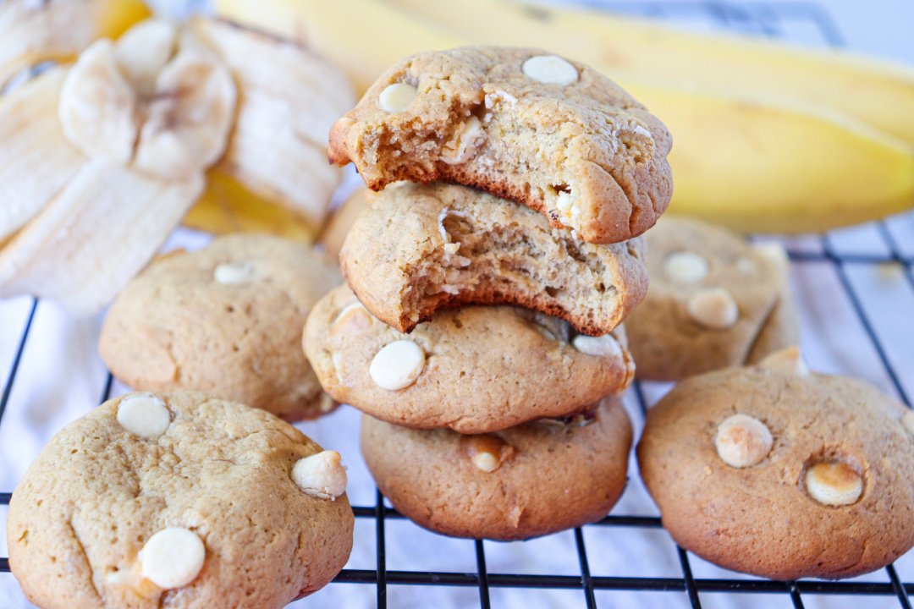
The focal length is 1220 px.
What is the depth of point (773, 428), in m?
0.245
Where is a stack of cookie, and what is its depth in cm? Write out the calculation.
Pixel: (531, 269)
Edge pixels: (480, 536), (505, 50)
Size in pixels = sqrt((505 - 480)^2 + (536 - 50)^2) = 487 px
Real size: about 9.0 cm
Distance = focal length * real size / size in pixels = 1220 * 9.0 / 487 = 22.5 cm
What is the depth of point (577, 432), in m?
0.248
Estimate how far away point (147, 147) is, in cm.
29.3
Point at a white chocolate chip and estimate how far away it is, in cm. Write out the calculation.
Pixel: (172, 558)
Edge pixels: (141, 573), (202, 541)
Size in pixels = sqrt((202 - 141)^2 + (573 - 541)^2) = 69 px
Real size: about 1.1 cm
Distance = focal length * real size / size in pixels = 1220 * 1.1 / 69 = 19.4 cm
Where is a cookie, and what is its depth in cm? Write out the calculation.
Pixel: (514, 138)
Edge pixels: (358, 105), (668, 171)
Size in pixels = sqrt((668 - 358)^2 + (171 - 105)^2) = 317 px
Real size: about 5.6 cm
Distance = focal length * real size / size in pixels = 1220 * 5.6 / 317 = 21.6 cm
